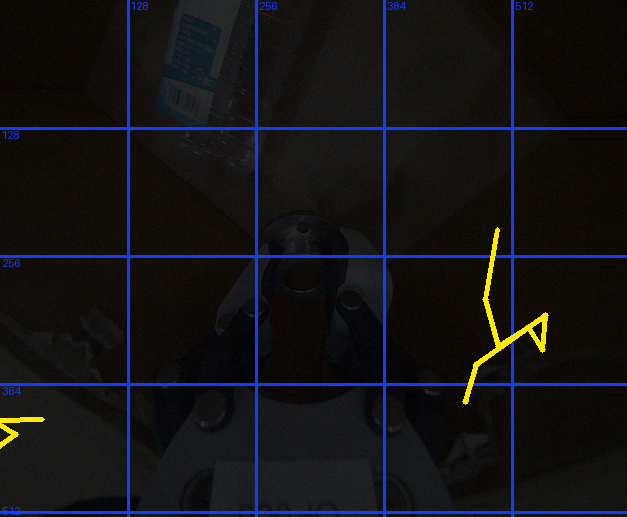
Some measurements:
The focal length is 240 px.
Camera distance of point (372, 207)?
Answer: approximately 18.2cm
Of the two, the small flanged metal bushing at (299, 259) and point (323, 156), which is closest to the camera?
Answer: the small flanged metal bushing at (299, 259)
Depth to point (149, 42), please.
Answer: approximately 16.1cm
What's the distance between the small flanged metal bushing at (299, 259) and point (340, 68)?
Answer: approximately 12.7cm
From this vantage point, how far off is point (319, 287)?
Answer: approximately 13.0cm
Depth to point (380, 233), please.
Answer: approximately 18.9cm
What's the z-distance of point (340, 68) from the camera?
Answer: approximately 14.7cm
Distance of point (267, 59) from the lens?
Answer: approximately 15.2cm
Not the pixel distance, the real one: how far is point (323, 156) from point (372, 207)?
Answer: approximately 5.3cm
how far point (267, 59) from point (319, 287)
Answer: approximately 15.3cm
